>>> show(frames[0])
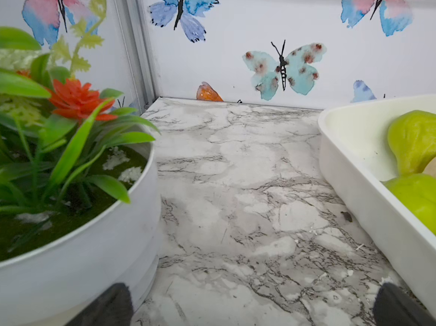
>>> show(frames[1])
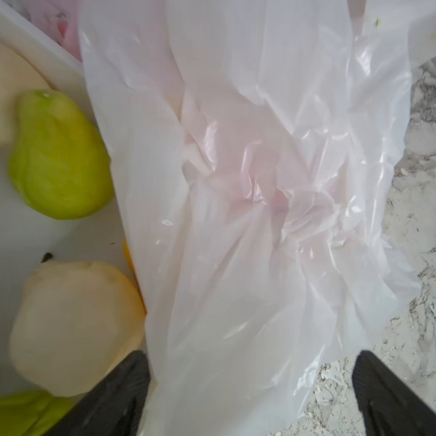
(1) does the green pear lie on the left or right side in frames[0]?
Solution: Right.
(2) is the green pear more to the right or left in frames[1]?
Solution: Left.
